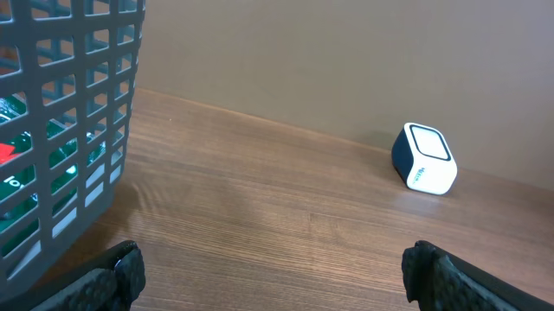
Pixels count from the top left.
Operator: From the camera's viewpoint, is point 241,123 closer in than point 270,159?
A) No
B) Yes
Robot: A) No
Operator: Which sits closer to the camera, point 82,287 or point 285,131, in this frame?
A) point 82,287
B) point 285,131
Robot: A) point 82,287
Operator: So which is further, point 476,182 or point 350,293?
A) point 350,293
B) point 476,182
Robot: B) point 476,182
